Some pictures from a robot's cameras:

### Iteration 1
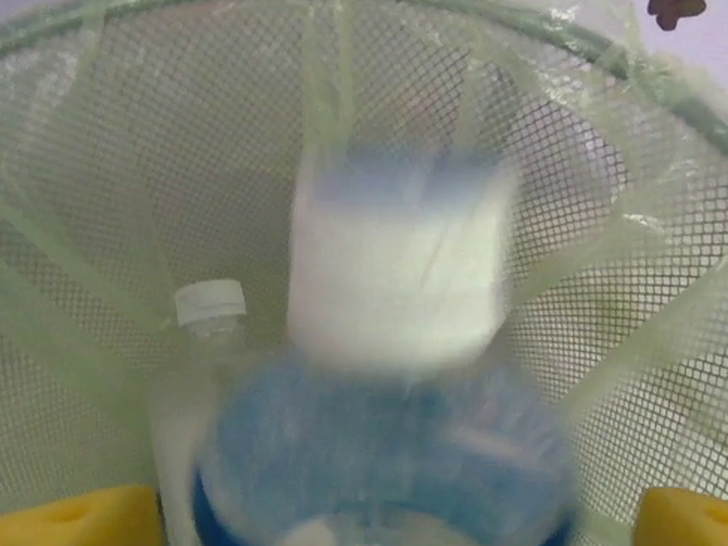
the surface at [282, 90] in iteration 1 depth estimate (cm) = 20.9

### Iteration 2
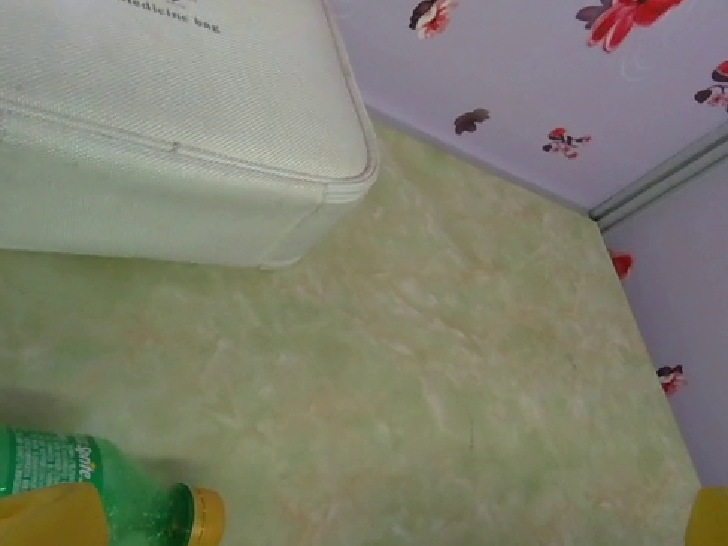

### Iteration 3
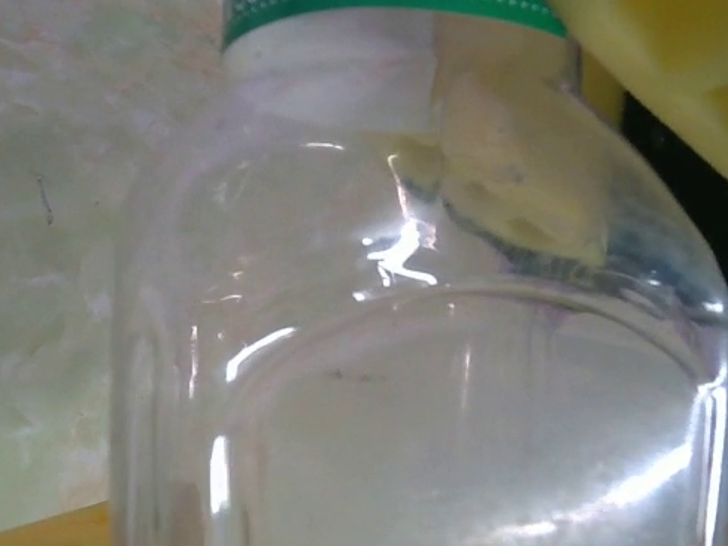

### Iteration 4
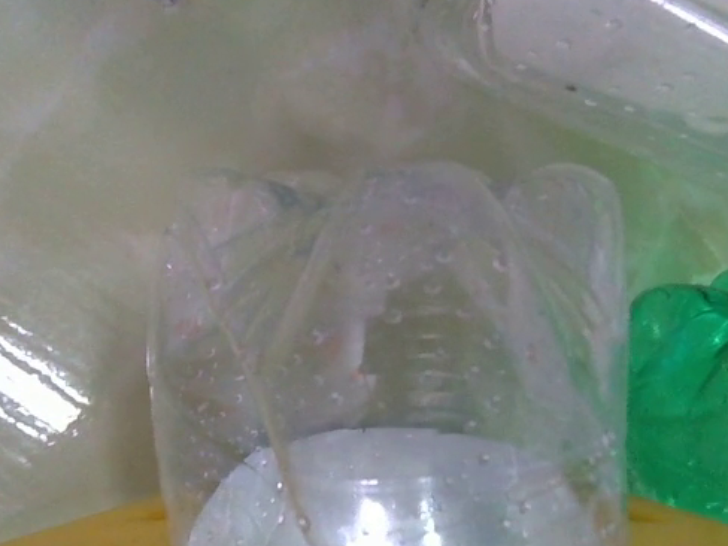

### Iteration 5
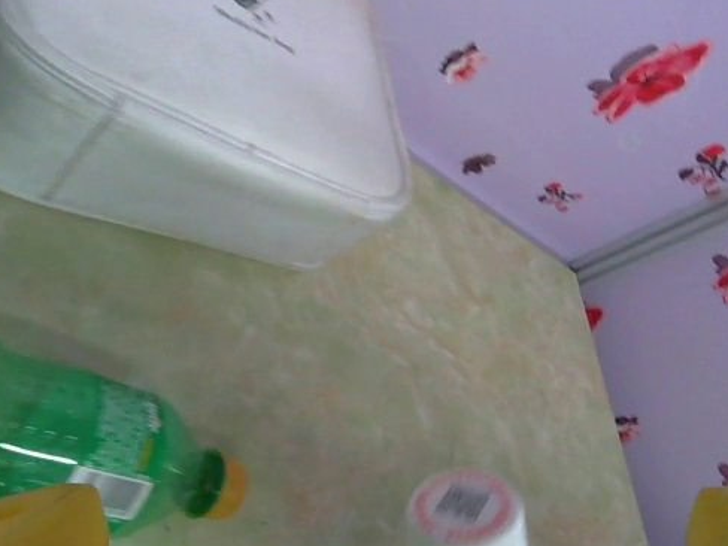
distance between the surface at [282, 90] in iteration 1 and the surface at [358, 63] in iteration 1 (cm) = 2.9
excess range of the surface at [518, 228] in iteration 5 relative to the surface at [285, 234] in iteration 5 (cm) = 43.7
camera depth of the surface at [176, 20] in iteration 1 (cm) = 18.3
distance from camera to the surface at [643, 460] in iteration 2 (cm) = 56.8
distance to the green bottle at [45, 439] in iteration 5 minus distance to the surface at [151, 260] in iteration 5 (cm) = -13.4
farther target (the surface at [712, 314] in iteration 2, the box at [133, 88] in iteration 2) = surface at [712, 314] in iteration 2
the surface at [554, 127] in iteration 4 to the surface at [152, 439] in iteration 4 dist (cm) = 9.2
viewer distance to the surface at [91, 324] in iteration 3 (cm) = 26.2
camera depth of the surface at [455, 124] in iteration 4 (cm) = 10.6
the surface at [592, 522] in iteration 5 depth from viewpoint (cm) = 58.2
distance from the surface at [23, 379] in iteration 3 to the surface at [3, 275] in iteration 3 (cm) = 4.6
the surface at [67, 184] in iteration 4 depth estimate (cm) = 9.4
